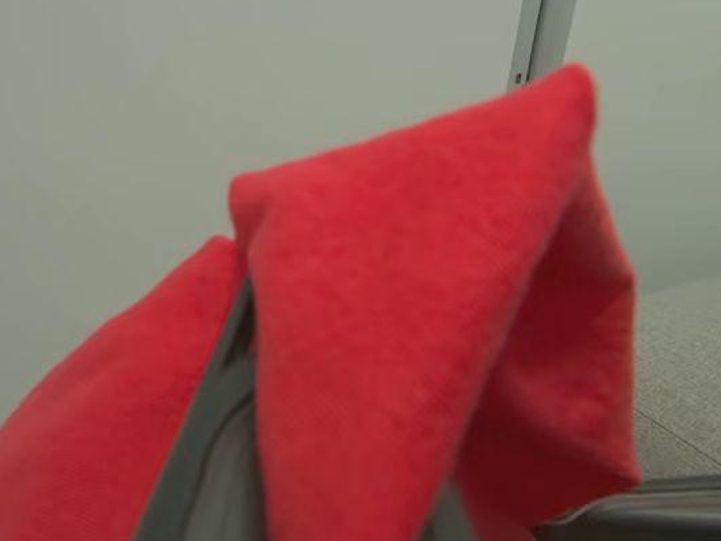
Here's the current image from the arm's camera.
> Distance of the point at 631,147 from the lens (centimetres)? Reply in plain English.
The camera is separated from the point at 631,147 by 93.0 centimetres.
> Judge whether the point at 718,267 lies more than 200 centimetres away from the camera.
Nope.
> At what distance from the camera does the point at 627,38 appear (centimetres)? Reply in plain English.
The point at 627,38 has a depth from the camera of 83.5 centimetres.
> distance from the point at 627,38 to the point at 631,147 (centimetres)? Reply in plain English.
The point at 631,147 lies at a distance from the point at 627,38 of about 15.6 centimetres.
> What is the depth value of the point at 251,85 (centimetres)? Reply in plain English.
In this image, the depth of the point at 251,85 is roughly 58.3 centimetres.
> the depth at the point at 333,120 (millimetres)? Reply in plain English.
Looking through the camera, the point at 333,120 is about 649 millimetres away.
